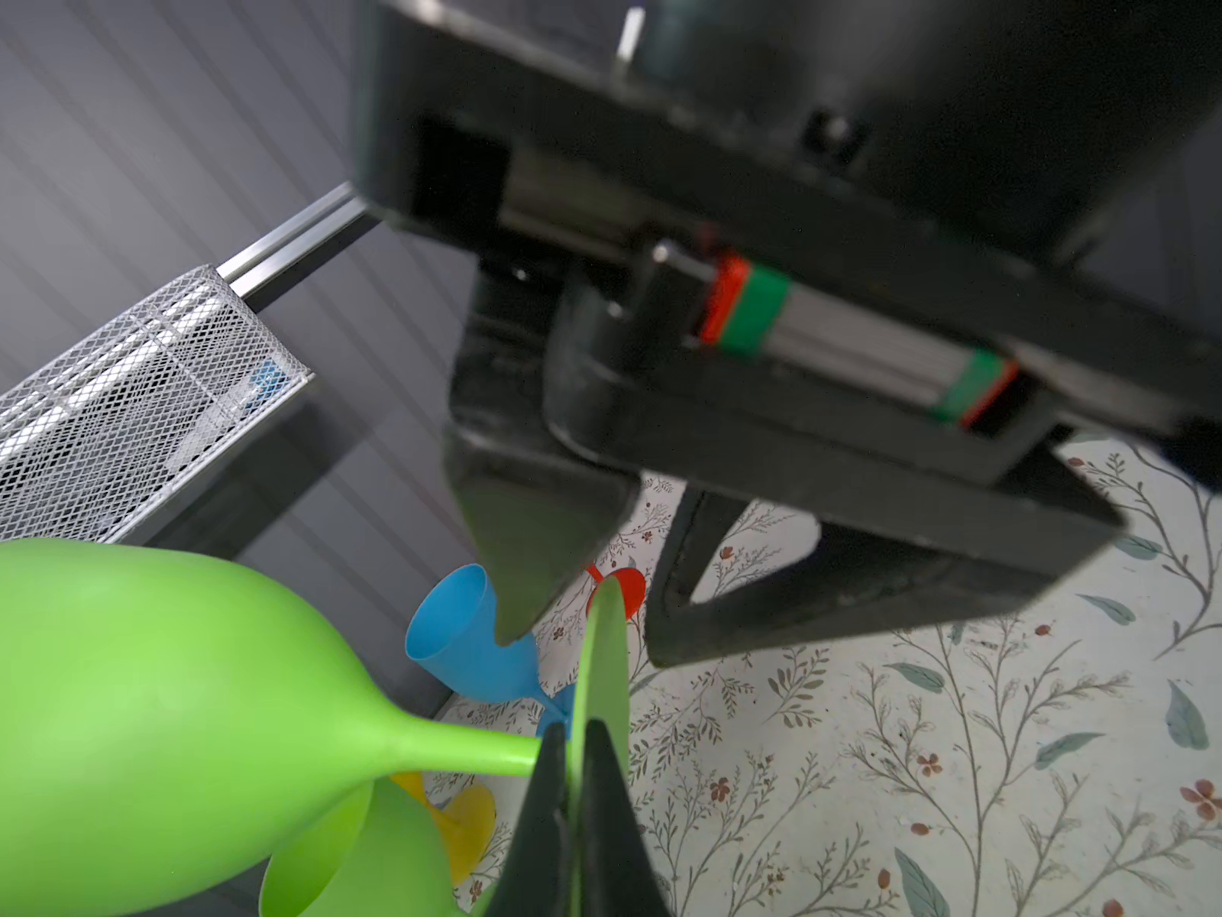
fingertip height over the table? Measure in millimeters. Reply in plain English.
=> The drop is 276 millimeters.
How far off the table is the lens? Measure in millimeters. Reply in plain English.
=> The camera is at 350 millimeters.
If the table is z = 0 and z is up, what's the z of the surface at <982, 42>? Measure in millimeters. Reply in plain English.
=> Its height is 338 millimeters.
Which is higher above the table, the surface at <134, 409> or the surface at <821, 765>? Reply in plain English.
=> It's the surface at <134, 409>.
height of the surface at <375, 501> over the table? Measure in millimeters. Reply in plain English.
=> Its height is 209 millimeters.
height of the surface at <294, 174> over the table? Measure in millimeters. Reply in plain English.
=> It's 492 millimeters up.
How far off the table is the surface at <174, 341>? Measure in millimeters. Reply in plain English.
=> Its height is 420 millimeters.
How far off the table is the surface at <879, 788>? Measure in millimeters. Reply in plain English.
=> Its height is 0 millimeters.
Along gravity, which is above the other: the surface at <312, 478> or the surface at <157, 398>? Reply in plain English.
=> It's the surface at <157, 398>.
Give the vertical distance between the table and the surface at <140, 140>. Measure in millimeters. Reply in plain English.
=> Its height is 573 millimeters.
